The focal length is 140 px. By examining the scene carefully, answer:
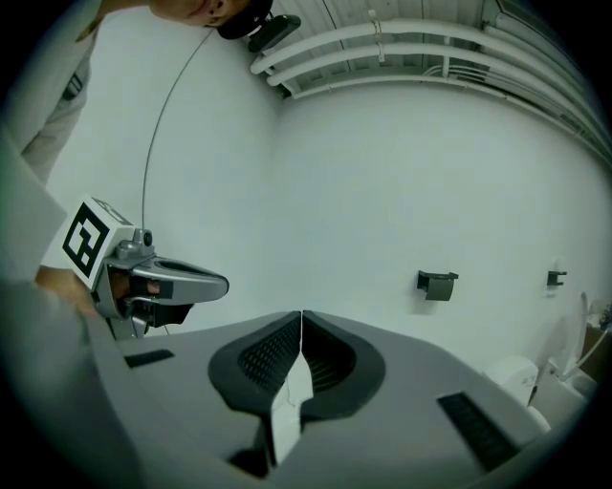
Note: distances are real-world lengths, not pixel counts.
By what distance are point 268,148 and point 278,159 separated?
13.8cm

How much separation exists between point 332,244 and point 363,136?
2.410ft

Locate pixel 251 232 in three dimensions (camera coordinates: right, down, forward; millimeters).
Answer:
(-373, -58, 957)

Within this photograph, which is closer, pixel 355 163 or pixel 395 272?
pixel 395 272

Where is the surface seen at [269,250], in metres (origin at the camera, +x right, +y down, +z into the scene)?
(-0.261, 0.070, 1.002)

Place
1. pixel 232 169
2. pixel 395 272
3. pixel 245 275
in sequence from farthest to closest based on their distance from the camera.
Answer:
pixel 245 275 > pixel 232 169 > pixel 395 272

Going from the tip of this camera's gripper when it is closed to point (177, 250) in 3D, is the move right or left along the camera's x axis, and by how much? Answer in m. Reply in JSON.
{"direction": "left", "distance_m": 0.583}

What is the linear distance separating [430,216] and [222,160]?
3.891ft

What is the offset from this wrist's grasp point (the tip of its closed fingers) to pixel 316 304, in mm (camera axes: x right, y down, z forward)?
(74, 332, 723)

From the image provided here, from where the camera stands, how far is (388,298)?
669 millimetres

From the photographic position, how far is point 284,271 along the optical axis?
3.072ft

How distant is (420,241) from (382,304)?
38.3cm

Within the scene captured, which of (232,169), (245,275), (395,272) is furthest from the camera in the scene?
(245,275)

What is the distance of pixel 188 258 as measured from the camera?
22.95 inches

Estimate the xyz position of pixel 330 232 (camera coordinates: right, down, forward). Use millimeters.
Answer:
(142, -49, 828)

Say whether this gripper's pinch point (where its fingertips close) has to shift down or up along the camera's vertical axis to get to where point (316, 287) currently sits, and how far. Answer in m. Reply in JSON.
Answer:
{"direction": "down", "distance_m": 0.230}

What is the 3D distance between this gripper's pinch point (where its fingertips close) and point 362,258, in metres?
0.712

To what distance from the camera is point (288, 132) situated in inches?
40.29

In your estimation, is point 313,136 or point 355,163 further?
point 313,136

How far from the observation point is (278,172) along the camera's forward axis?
1.024 meters

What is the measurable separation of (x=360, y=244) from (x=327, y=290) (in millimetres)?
323

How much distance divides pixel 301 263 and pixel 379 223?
1.672 feet

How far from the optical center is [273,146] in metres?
1.072

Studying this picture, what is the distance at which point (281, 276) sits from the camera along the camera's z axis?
0.943m

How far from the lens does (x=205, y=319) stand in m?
0.645

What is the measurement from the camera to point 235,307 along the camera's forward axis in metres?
0.843
